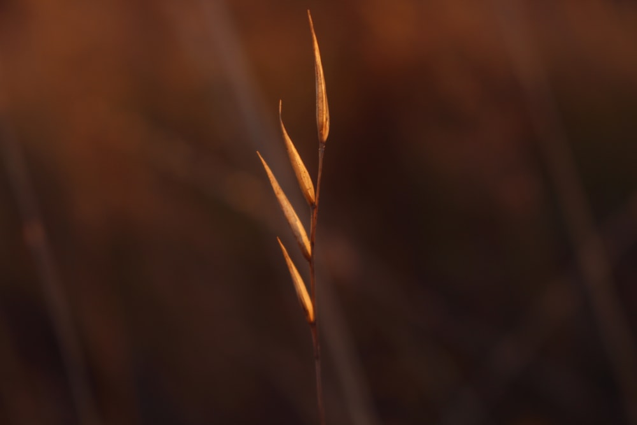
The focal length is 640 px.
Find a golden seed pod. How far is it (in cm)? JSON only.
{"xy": [319, 89], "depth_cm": 12.1}
